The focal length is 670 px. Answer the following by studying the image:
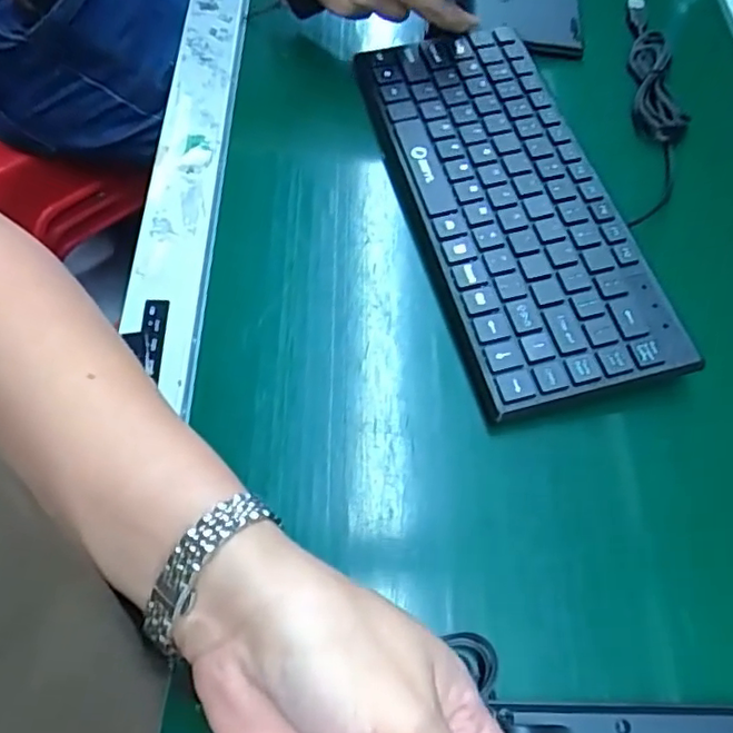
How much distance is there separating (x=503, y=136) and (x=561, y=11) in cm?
15.6

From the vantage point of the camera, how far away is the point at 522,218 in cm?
41.4

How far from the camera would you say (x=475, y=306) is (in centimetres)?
38.6

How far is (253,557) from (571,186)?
316 millimetres

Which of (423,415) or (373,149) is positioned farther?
(373,149)

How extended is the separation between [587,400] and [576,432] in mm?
25

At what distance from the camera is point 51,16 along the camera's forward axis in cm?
60.2

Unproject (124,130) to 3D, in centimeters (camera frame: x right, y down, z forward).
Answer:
(-24.4, -23.7, 68.6)

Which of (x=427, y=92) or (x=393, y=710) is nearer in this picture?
(x=393, y=710)

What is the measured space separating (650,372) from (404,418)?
13.6 cm

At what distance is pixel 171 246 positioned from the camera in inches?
15.99

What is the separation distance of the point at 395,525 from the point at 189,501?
0.409ft

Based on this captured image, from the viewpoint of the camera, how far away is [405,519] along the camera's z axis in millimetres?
335

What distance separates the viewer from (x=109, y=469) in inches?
9.61

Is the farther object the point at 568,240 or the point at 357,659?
the point at 568,240

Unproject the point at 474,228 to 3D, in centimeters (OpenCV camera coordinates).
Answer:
(6.6, -8.4, 40.9)

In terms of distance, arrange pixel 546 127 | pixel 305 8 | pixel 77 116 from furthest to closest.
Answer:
pixel 77 116 → pixel 305 8 → pixel 546 127

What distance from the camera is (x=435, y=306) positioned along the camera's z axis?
1.365ft

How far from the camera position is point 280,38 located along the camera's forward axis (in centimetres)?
56.1

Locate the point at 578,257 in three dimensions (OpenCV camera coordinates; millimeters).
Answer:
(127, -65, 399)

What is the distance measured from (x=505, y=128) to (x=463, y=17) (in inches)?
4.08

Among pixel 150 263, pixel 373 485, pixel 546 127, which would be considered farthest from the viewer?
pixel 546 127

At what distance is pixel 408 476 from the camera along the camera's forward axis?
1.138 ft
